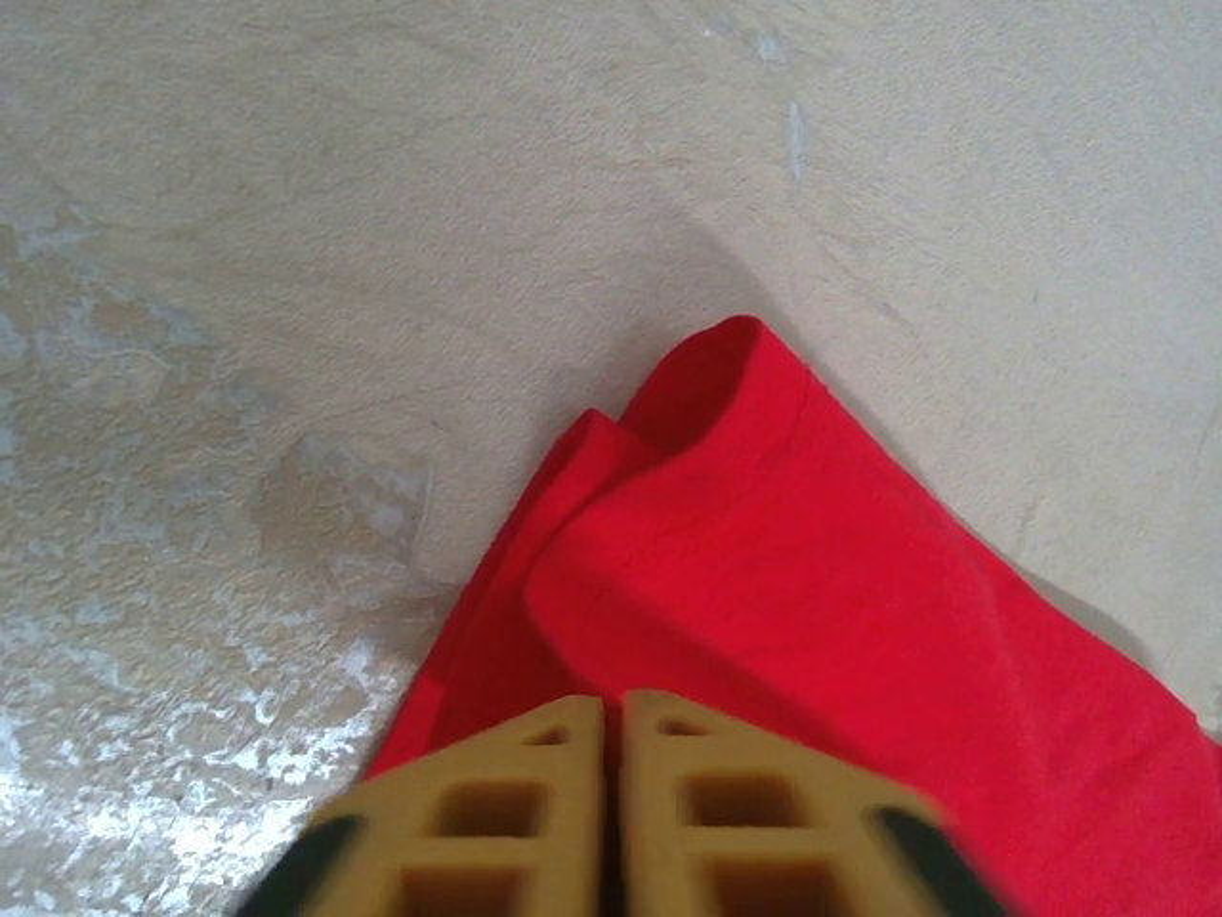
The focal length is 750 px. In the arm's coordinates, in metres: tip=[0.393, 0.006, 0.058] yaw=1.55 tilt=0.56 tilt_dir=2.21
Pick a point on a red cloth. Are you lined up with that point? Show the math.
Red cloth: pixel (722, 549)
Spot straight below the gripper: (519, 636)
Error right in the picture ≈ 0.038 m
Error up in the picture ≈ 0.012 m
Picture right, in the arm's axes = (cos(yaw), sin(yaw)) = (cos(1.55), sin(1.55)) = (0.021, 1.000)
Picture up, in the arm's axes = (-sin(yaw), cos(yaw)) = (-1.000, 0.021)
Move = error right × picture right + error up × picture up = 0.038 × (0.021, 1.000) + 0.012 × (-1.000, 0.021) = (-0.011, 0.038) m
Target = tip + move = (0.393, 0.006) + (-0.011, 0.038) = (0.382, 0.044) m
Distance to move = √((-0.011)² + 0.038²) = 0.040 m
Lined up (within 0.02 m)? 0.040 ≥ 0.02, so no
